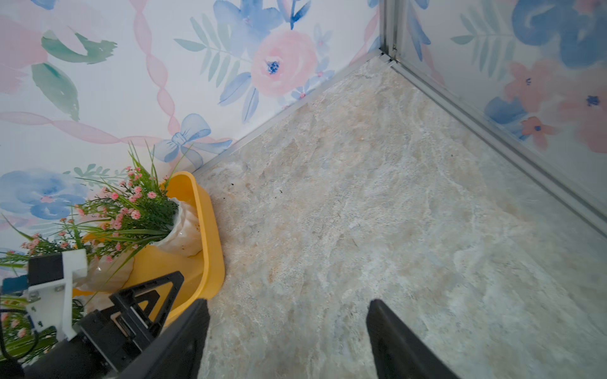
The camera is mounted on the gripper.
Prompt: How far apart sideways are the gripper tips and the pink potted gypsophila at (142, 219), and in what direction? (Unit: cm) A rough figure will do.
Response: left 24 centimeters

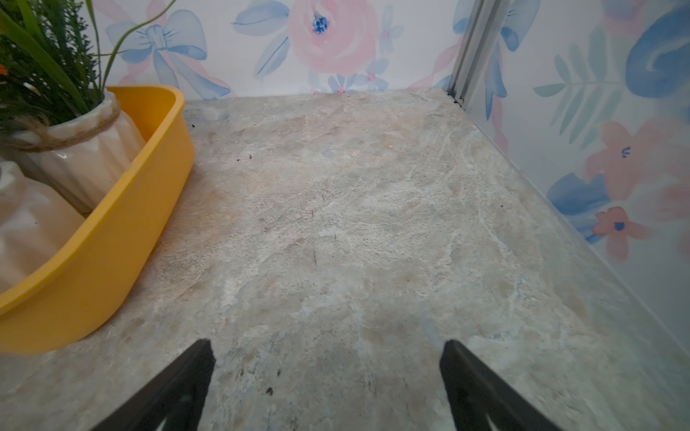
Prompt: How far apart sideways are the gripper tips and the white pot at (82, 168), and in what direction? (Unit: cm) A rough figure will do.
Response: left 22 centimeters

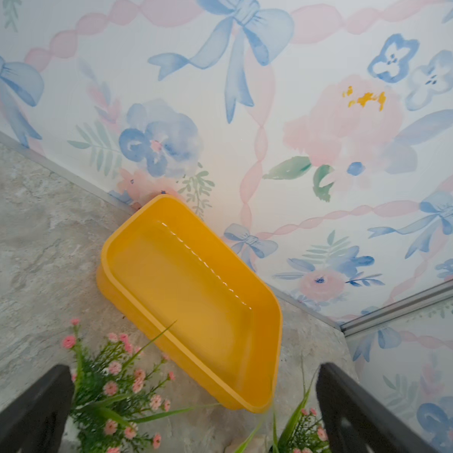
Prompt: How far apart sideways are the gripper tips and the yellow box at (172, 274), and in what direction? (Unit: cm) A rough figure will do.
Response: left 5 centimeters

